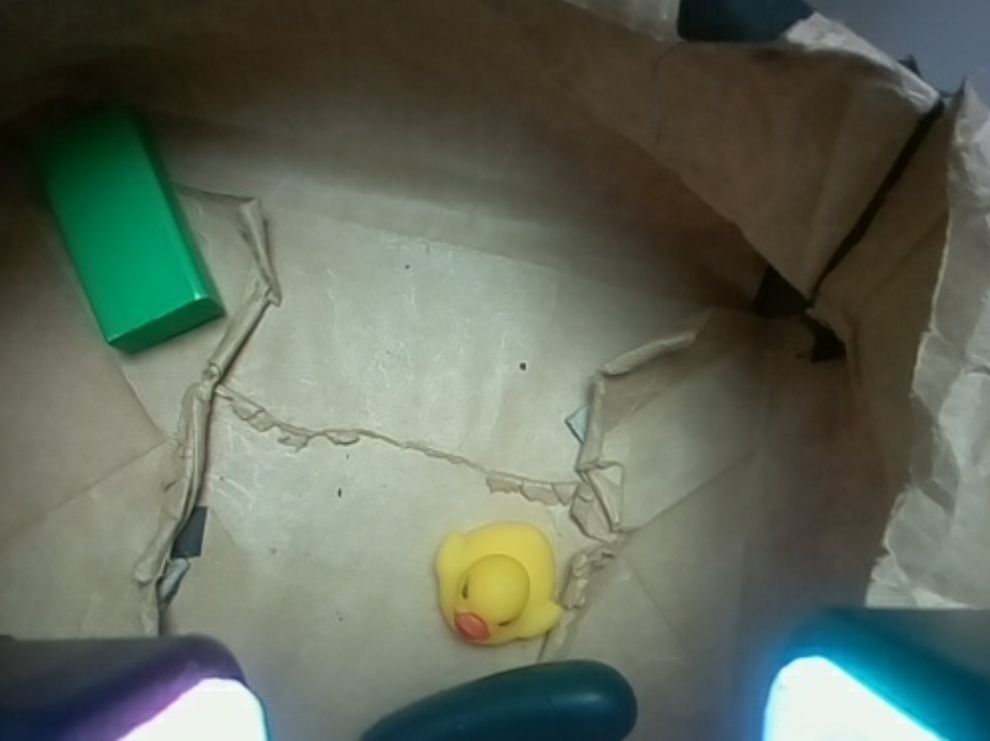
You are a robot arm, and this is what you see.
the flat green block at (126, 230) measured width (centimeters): 3
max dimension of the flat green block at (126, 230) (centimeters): 7
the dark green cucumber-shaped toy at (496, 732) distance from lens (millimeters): 157
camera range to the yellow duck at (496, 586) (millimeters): 161
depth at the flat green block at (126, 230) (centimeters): 17
